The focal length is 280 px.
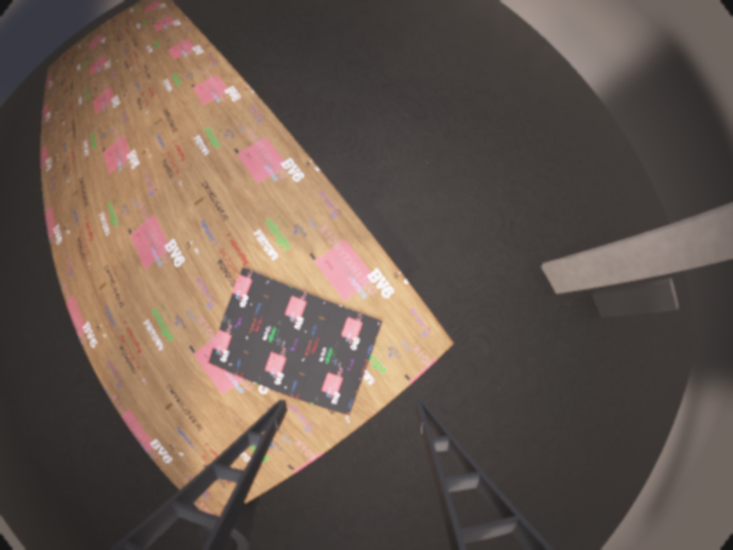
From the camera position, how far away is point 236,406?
0.349 meters

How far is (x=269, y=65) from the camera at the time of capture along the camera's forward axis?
1329 mm

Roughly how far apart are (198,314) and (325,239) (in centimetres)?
22.6

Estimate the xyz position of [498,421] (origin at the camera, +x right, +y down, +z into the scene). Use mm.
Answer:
(722, 800, 1254)

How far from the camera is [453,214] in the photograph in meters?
1.383

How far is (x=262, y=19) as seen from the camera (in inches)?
55.02

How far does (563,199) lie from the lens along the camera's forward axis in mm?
1623

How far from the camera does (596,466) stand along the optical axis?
1371mm

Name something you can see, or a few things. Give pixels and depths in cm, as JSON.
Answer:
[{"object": "book", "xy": [294, 343], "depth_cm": 37.1}]

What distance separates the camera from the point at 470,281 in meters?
1.340

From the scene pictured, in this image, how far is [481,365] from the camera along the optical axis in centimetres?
128.2

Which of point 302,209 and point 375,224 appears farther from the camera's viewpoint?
point 375,224

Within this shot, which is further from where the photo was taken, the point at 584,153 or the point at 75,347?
the point at 584,153

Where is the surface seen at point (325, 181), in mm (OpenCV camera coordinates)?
(-66, -152, 431)

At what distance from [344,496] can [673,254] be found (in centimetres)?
185.5

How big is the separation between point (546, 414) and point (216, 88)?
6.868ft

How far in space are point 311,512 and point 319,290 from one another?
4.235 feet

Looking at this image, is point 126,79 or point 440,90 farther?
point 440,90
